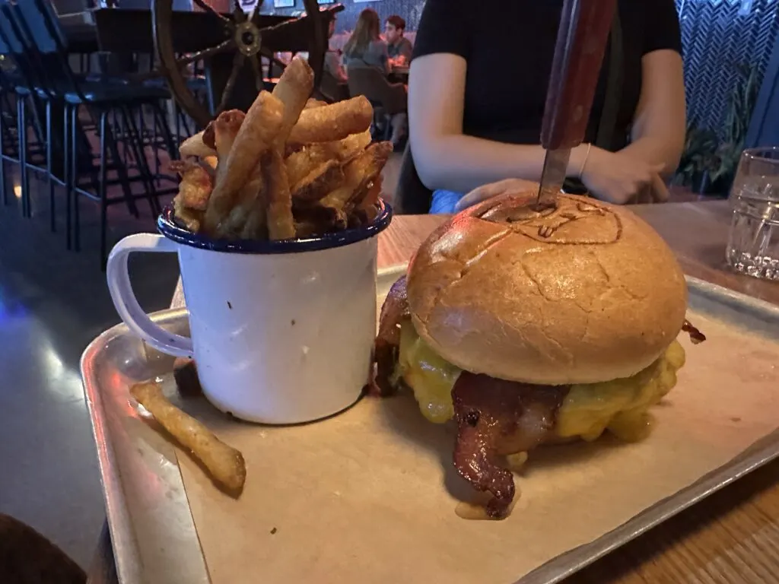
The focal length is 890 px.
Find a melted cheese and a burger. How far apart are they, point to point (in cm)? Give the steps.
Melted cheese: at (576, 407), depth: about 35.0 cm
Burger: at (534, 330), depth: about 33.8 cm
Difference in the image plane: about 3.5 cm
Depth difference = 35.0 - 33.8 = 1.2 cm
Distance = sqrt(difference in the image plane^2 + depth difference^2) = sqrt(3.5^2 + 1.2^2) = 3.7 cm
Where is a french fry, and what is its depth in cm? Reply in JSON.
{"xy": [274, 163], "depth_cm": 31.5}
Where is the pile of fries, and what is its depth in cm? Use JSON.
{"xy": [282, 166], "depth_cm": 31.8}
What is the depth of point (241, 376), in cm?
36.9
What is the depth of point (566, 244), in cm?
35.5
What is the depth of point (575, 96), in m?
0.350
